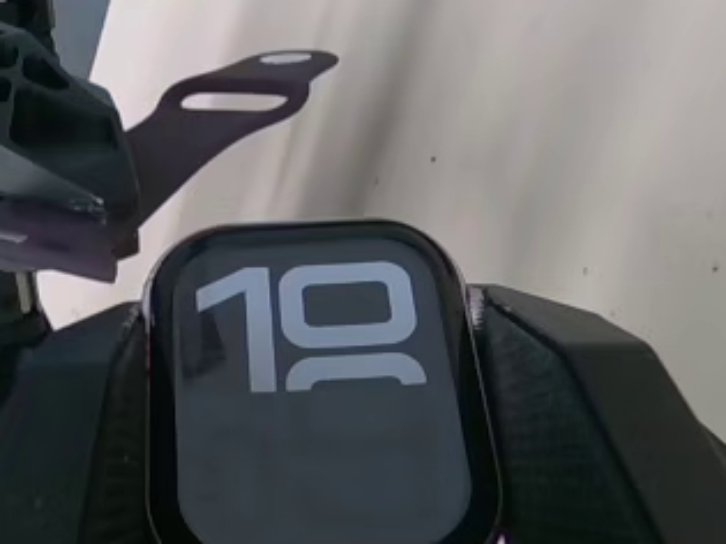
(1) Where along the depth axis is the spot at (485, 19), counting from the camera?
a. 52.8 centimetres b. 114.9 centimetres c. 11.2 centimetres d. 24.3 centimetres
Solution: d
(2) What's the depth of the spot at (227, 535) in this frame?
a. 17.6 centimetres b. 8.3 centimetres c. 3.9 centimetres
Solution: b
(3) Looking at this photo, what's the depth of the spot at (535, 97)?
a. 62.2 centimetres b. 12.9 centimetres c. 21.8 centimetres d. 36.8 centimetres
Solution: c
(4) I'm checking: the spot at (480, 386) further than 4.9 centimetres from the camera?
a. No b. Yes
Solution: b
